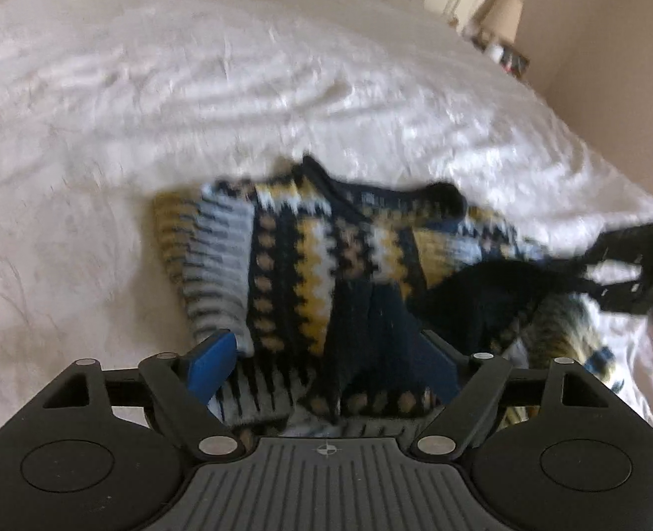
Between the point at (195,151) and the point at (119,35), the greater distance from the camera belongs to the point at (119,35).
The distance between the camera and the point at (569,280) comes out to 10.9 inches.
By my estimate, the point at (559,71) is 67.9 inches from the camera.
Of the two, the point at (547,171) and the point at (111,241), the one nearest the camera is the point at (111,241).
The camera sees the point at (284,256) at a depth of 10.1 inches.
